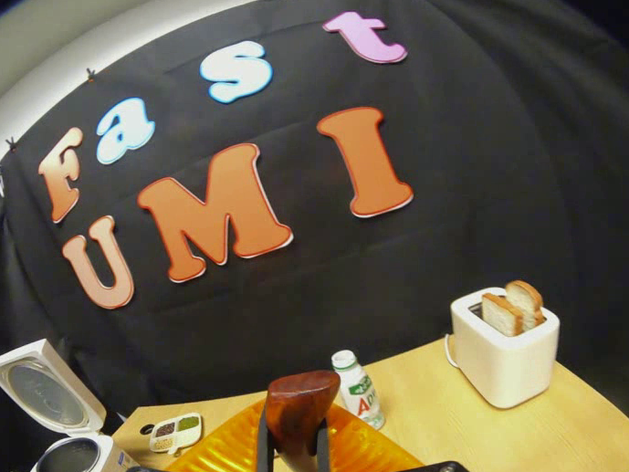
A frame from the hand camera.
closer one? pixel (186, 157) / the white toaster at (504, 347)
Answer: The white toaster at (504, 347).
Estimate depth: pixel (474, 310). A rough figure will do. Don't use digits.
Answer: Forty-six centimetres.
Distance from the white toaster at (504, 347) to pixel (237, 200)? A rough figure will do. Don't use digits.
Answer: Sixty-five centimetres.
At what distance from the camera does pixel (283, 363) appear? A rough figure will do. Don't use digits.
Answer: Seventy-four centimetres.
What depth does the camera see pixel (237, 200) at? A rough figure will do. Don't use digits.
Answer: Sixty-nine centimetres.
Any idea how far pixel (474, 310) is from pixel (111, 289)? A rough figure will do. Don't use digits.
Answer: Ninety-three centimetres.
Estimate depth: pixel (365, 68). A rough figure will do. Don't use digits.
Answer: Sixty-six centimetres.
